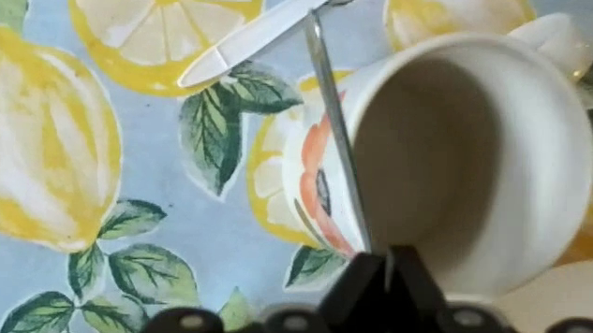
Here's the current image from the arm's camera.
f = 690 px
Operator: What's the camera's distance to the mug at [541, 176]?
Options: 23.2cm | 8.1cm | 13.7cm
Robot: 23.2cm
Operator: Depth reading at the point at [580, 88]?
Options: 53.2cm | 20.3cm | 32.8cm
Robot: 32.8cm
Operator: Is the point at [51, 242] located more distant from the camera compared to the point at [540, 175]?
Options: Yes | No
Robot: Yes
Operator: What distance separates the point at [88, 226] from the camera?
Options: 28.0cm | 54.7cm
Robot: 28.0cm
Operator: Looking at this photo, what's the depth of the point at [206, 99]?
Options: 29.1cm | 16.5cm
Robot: 29.1cm
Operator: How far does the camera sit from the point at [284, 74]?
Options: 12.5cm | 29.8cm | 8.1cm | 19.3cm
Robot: 29.8cm
